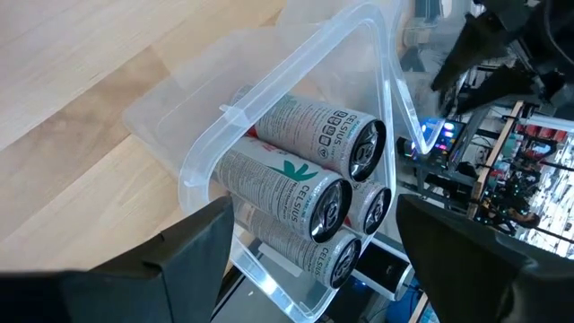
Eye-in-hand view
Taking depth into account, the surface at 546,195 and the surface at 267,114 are 4054 millimetres apart.
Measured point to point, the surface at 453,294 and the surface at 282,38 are 323 millimetres apart.
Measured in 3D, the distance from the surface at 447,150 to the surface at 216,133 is 3109 millimetres.
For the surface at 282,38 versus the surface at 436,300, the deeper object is the surface at 282,38.
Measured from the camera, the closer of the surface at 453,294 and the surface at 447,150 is the surface at 453,294.
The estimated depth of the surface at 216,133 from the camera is 142 millimetres.
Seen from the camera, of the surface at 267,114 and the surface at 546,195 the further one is the surface at 546,195.
